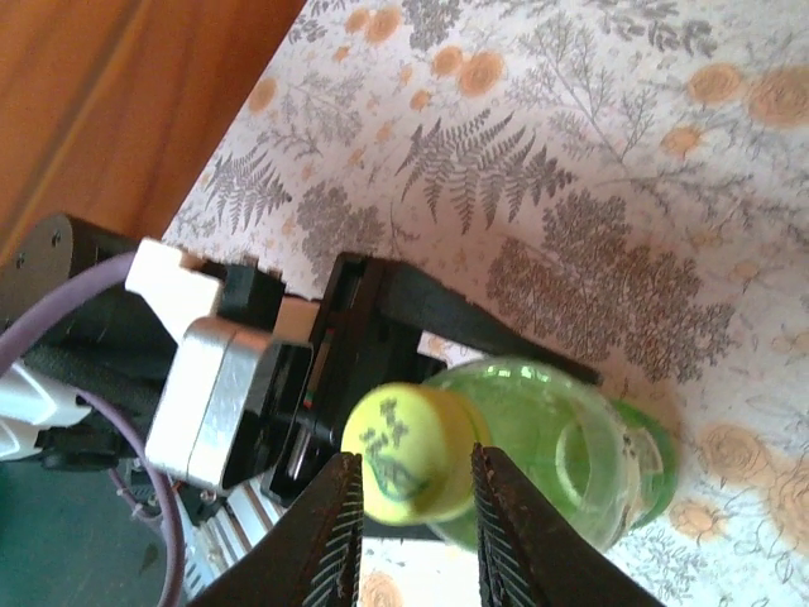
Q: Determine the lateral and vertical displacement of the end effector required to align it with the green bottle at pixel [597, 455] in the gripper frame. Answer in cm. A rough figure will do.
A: Move 5 cm right and 3 cm down.
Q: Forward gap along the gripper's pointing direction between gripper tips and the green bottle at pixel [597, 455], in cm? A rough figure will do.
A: Close to 4 cm.
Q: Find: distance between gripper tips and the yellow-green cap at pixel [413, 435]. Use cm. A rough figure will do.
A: It measures 1 cm.
